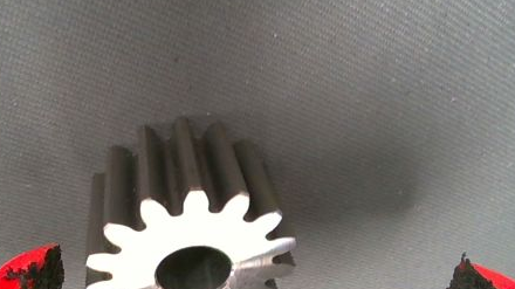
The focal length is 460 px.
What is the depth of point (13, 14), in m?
0.081
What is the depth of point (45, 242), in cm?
11.4
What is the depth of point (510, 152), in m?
0.122
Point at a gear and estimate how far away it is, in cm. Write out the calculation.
Position in the image: (187, 238)
Edge pixels: (88, 228), (286, 228)
Span in pixels = 286 − 88 = 198 px
Real span ≈ 3.9 cm
Distance from the camera = focal length × real span ÷ span in pixels = 460 × 3.9 ÷ 198 = 9.1 cm
